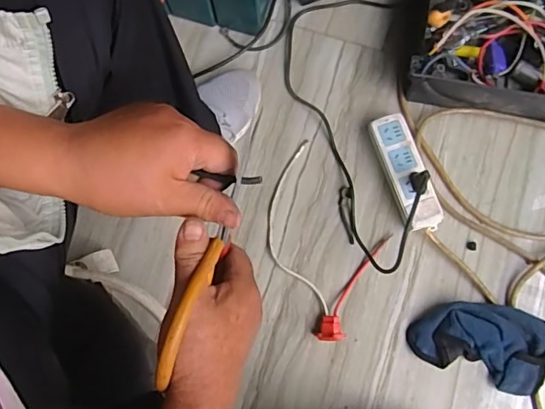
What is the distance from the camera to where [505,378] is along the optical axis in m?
0.66

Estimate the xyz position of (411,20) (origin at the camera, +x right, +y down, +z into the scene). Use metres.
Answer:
(0.222, -0.293, 0.785)

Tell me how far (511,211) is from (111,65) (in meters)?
0.60

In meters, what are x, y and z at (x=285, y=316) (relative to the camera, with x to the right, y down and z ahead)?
(0.019, 0.161, 0.710)

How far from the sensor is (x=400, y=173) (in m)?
0.72

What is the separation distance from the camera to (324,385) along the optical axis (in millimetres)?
694

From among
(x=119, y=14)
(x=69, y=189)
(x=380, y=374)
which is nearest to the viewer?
(x=69, y=189)

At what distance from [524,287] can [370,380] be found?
0.26m

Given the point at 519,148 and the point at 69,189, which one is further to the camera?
the point at 519,148

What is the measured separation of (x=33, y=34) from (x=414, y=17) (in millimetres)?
628

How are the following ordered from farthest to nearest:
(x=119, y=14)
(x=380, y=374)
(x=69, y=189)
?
(x=380, y=374) > (x=119, y=14) > (x=69, y=189)

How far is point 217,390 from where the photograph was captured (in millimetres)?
314

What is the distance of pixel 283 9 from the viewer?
2.641ft

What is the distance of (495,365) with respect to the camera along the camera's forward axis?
676 mm

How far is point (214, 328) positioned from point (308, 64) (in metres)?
0.56

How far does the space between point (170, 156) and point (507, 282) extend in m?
0.58

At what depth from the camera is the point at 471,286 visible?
709 millimetres

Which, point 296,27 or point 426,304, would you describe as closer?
point 426,304

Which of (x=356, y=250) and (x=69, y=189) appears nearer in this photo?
(x=69, y=189)

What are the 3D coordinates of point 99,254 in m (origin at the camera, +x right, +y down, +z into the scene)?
(-0.240, 0.069, 0.692)

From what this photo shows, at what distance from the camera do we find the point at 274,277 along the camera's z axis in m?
0.72

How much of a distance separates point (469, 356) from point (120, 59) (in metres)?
0.59

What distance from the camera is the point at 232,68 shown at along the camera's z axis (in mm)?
772
